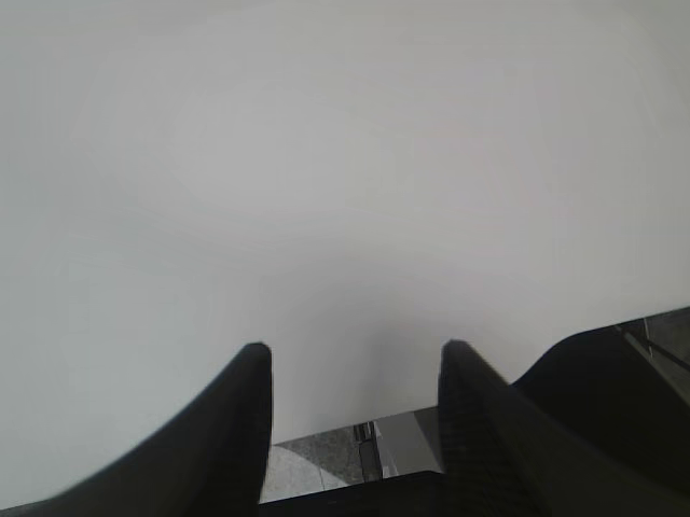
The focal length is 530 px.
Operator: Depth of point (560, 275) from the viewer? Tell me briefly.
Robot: Roughly 13.1 in from the viewpoint.
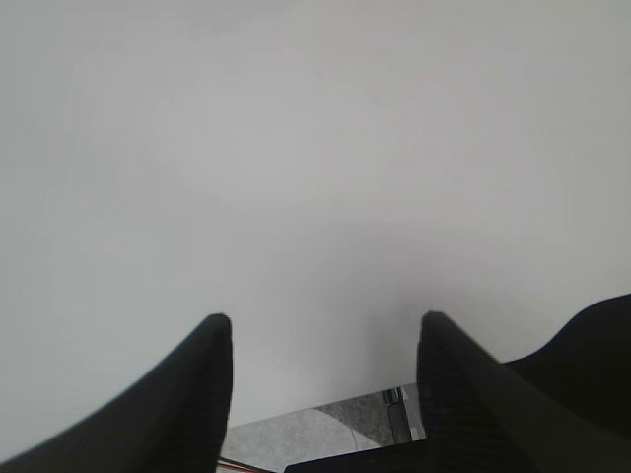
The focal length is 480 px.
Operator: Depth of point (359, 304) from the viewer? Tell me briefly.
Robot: Roughly 13.2 in from the viewpoint.
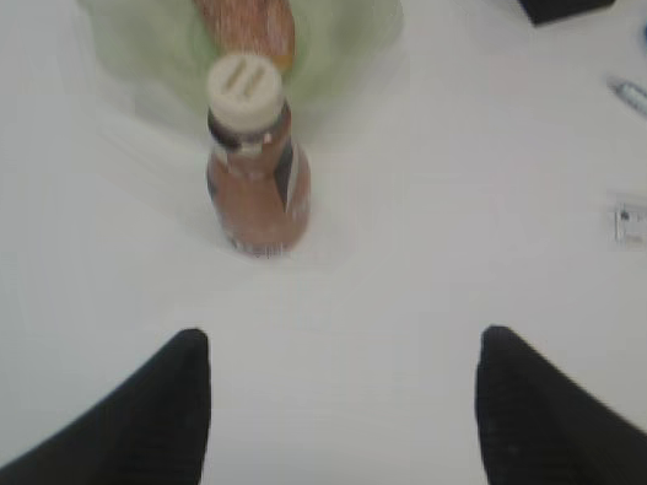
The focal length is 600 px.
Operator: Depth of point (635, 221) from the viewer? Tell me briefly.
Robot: Roughly 16.1 in from the viewpoint.
